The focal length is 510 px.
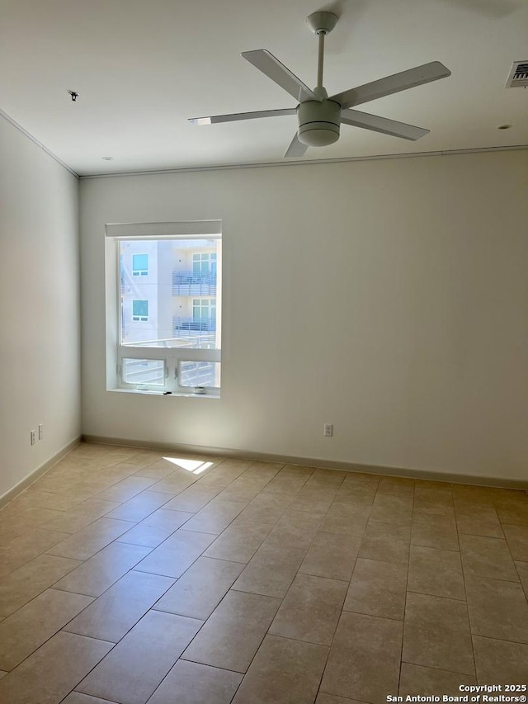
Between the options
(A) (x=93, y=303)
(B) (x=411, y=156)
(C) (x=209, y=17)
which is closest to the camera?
(C) (x=209, y=17)

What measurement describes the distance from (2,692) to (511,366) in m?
4.01

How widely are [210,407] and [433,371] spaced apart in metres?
2.13

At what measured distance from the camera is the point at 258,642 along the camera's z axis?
2.23 m

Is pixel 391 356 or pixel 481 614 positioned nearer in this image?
pixel 481 614

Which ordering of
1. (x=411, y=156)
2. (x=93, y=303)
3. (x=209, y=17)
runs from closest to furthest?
(x=209, y=17)
(x=411, y=156)
(x=93, y=303)

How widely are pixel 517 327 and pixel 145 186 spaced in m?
3.68

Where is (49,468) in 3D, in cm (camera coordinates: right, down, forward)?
(-192, 104, 453)

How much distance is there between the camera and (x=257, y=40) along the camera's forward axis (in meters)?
2.62

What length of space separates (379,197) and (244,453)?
2.67m

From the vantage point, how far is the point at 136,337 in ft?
17.7

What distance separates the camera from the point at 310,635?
2283mm

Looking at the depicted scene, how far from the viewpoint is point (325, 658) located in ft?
7.02

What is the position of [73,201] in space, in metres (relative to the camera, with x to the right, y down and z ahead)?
(-1.90, -1.50, 5.06)

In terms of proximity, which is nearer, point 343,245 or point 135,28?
point 135,28

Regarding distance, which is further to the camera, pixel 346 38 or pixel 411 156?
pixel 411 156

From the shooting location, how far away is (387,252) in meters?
4.45

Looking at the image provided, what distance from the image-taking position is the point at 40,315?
4.40m

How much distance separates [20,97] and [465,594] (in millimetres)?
4085

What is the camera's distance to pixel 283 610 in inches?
97.7

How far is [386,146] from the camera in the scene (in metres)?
4.13

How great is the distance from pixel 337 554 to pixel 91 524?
1.64 metres

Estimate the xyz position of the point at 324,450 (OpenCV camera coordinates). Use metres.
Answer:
(0.57, 0.92, 4.72)
